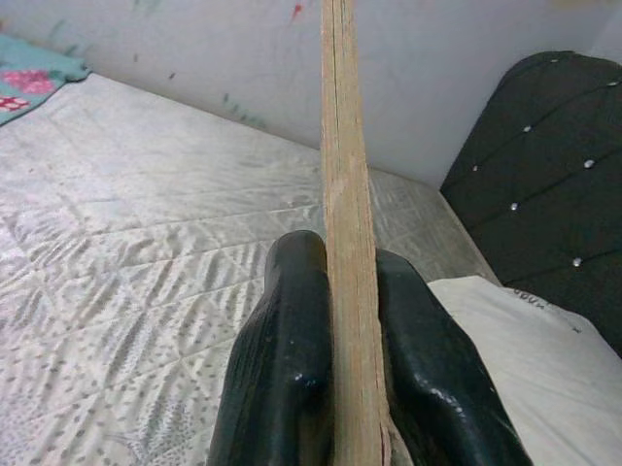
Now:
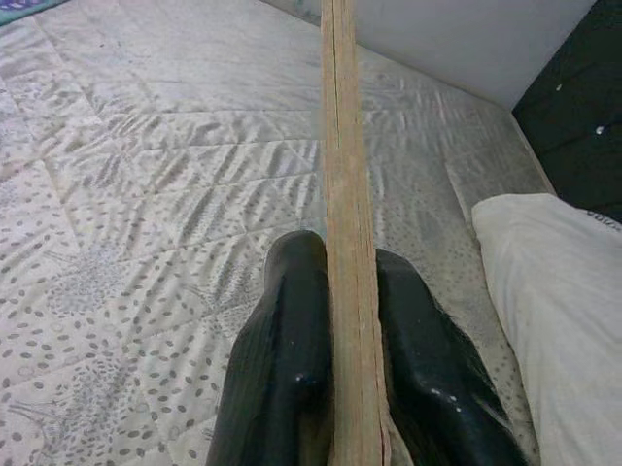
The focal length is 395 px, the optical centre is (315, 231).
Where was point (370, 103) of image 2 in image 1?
[306, 198]
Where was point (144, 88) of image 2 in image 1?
[74, 211]
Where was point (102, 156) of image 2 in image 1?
[21, 293]
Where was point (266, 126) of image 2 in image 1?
[203, 236]
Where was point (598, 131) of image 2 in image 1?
[512, 207]
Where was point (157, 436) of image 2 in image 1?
out of view
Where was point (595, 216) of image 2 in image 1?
[520, 294]
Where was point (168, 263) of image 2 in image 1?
[91, 410]
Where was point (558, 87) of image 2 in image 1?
[474, 168]
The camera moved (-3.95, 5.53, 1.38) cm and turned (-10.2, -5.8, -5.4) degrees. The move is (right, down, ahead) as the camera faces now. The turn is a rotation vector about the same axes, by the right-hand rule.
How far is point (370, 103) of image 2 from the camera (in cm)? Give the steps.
In image 1: (306, 198)
Lens distortion: small
Corrected for the turn = (306, 198) rotated by (10.2, 5.8, 5.4) degrees = (353, 126)
Parallax in y = 126 - 103 = 23 px
Pixels from centre = 126 - 231 = -105 px
Depth = (focal length · move down - pixels from centre · move ahead) / parallax = (395 · 5.53 - (-105) · 1.38) / 23 = (2184.35 - (-144.9)) / 23 = 2329.25 / 23 = 101.3 cm
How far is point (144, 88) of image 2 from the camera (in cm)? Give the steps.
In image 1: (74, 211)
Lens distortion: small
Corrected for the turn = (74, 211) rotated by (10.2, 5.8, 5.4) degrees = (126, 122)
Parallax in y = 122 - 88 = 34 px
Pixels from centre = 122 - 231 = -109 px
Depth = (focal length · move down - pixels from centre · move ahead) / parallax = (395 · 5.53 - (-109) · 1.38) / 34 = (2184.35 - (-150.42)) / 34 = 2334.77 / 34 = 68.7 cm
